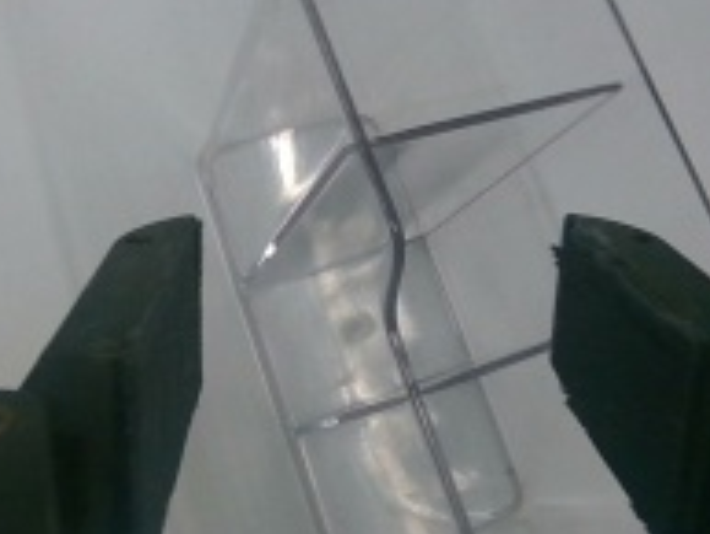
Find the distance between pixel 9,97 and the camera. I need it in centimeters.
approx. 21.0 centimeters
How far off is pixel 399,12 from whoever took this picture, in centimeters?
approx. 18.3 centimeters
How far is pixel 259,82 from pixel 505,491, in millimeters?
approx. 136 millimeters
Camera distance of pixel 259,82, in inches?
approx. 6.2 inches
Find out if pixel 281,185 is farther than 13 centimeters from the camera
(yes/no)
yes
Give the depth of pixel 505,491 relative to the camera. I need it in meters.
approx. 0.228 meters
